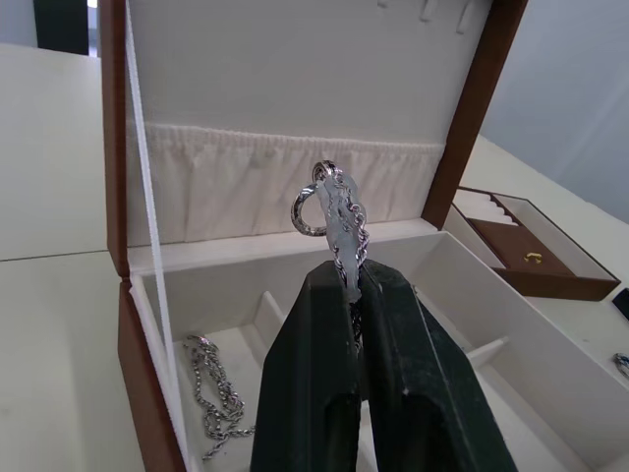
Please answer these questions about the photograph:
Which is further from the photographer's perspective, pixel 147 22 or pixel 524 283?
pixel 524 283

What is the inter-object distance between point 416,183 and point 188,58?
0.577ft

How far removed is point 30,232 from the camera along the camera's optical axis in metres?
0.243

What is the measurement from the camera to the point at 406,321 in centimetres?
7.0

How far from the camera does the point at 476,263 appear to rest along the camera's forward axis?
0.877 feet

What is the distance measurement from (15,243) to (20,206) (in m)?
0.039

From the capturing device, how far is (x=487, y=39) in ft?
0.799

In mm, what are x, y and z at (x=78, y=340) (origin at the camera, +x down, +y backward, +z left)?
(53, -195, 118)

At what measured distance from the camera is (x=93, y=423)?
6.56 inches

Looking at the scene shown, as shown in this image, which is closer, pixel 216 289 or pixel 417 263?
pixel 216 289

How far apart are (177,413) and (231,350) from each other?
0.290 feet

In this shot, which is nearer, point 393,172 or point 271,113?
point 271,113

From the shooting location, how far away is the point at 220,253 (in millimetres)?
204

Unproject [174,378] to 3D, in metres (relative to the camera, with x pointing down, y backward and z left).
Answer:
(0.045, -0.122, 0.044)

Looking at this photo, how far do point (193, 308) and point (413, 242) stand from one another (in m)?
0.155

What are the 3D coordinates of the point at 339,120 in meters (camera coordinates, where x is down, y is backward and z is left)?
(-0.064, -0.216, -0.015)

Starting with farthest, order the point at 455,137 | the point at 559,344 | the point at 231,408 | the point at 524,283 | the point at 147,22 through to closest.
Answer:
the point at 524,283 → the point at 455,137 → the point at 559,344 → the point at 231,408 → the point at 147,22

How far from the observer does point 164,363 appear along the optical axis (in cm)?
13.8

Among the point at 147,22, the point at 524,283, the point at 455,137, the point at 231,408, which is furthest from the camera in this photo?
the point at 524,283

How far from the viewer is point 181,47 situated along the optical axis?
155 mm

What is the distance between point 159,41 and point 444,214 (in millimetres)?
220

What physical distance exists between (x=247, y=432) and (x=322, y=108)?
166 millimetres

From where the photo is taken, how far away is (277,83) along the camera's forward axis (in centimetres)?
18.5
